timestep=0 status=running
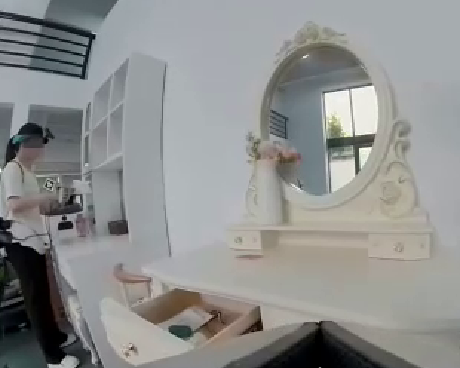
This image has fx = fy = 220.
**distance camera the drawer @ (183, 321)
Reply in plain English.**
The range from the camera to the drawer @ (183, 321) is 56.0 centimetres.

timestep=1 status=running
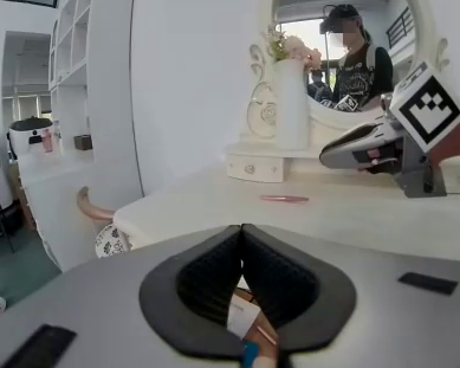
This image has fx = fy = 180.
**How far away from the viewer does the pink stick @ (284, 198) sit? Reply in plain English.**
From where the picture was taken, the pink stick @ (284, 198) is about 39.9 centimetres away.

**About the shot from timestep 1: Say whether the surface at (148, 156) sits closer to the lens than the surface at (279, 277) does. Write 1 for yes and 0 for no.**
0

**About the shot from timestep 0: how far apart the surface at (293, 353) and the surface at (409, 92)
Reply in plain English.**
The estimated distance from the surface at (409, 92) to the surface at (293, 353) is 82.5 centimetres.

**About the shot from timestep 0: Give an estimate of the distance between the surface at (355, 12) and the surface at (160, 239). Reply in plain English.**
Measured in 3D, the distance from the surface at (355, 12) to the surface at (160, 239) is 154.5 centimetres.

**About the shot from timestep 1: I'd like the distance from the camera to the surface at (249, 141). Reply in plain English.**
The distance between the lens and the surface at (249, 141) is 57.9 centimetres.

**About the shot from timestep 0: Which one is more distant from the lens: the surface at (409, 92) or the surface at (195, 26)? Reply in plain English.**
Of the two, the surface at (409, 92) and the surface at (195, 26), the farther is the surface at (195, 26).

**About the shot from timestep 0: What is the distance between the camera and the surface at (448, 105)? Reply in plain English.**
The camera sees the surface at (448, 105) at a depth of 47.1 centimetres.

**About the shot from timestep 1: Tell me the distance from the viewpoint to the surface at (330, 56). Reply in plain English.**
Seen from the camera, the surface at (330, 56) lies at a depth of 39.9 centimetres.

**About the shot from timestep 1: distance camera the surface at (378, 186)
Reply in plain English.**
The estimated depth of the surface at (378, 186) from the camera is 38.6 centimetres.

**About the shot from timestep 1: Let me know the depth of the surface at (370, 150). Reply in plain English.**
The estimated depth of the surface at (370, 150) from the camera is 18.2 centimetres.

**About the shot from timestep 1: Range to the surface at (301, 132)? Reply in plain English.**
The z-distance from the camera to the surface at (301, 132) is 42.9 centimetres.

